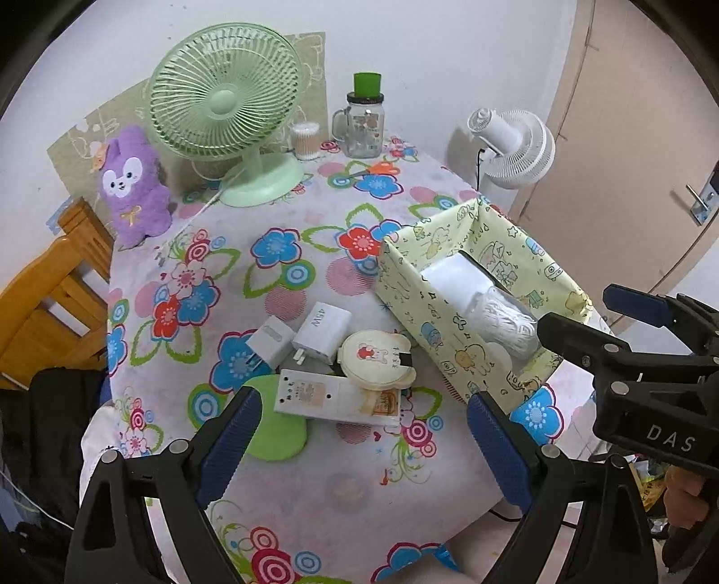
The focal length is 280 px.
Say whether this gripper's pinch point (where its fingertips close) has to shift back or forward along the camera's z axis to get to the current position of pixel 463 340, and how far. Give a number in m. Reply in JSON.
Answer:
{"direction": "forward", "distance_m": 0.088}

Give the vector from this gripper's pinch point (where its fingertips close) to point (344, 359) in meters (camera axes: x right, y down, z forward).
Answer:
(-0.017, 0.011, 0.143)

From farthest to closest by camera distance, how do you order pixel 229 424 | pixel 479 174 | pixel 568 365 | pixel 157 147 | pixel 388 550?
pixel 479 174, pixel 157 147, pixel 568 365, pixel 388 550, pixel 229 424

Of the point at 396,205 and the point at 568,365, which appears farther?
the point at 396,205

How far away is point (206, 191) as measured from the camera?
46.9 cm

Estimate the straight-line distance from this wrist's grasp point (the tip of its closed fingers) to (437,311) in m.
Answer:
0.126

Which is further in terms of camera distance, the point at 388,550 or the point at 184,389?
the point at 184,389

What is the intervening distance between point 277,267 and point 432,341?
228 mm

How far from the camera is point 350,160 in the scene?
1.684 ft

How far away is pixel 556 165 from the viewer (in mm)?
913

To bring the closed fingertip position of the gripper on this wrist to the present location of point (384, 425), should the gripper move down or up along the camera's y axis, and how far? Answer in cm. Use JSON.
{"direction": "down", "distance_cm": 7.3}

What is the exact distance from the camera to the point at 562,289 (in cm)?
25.2

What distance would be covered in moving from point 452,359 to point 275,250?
0.929ft

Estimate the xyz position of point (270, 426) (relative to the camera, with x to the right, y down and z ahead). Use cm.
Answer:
(-9.3, 11.4, 25.4)

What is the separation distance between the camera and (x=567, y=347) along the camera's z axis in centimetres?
10.2

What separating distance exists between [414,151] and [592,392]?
588mm

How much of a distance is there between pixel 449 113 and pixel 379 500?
956 millimetres

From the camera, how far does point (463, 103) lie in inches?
25.44

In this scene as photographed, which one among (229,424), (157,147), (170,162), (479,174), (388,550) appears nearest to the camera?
(229,424)

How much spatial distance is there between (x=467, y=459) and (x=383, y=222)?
348mm

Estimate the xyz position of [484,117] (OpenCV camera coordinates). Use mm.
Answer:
(343, -554, 574)

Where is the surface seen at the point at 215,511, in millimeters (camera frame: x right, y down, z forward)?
(-156, 210, 206)

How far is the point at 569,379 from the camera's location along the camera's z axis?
0.938 ft

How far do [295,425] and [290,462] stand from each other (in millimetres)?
40

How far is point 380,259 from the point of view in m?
0.279

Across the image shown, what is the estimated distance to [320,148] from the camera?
545 millimetres

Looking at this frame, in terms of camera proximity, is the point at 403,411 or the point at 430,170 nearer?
the point at 403,411
